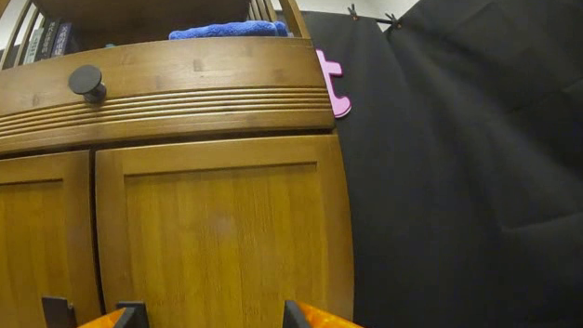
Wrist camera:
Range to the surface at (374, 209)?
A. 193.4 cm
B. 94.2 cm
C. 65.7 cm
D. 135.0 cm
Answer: B
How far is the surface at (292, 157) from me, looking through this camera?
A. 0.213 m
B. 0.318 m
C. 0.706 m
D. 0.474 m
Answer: B
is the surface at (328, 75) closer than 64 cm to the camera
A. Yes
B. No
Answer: B
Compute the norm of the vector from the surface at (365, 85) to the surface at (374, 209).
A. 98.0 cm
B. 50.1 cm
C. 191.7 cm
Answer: B
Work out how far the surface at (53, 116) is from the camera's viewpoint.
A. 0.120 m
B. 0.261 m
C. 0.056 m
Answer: B
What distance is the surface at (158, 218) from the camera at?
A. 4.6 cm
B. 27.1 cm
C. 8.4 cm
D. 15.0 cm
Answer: B
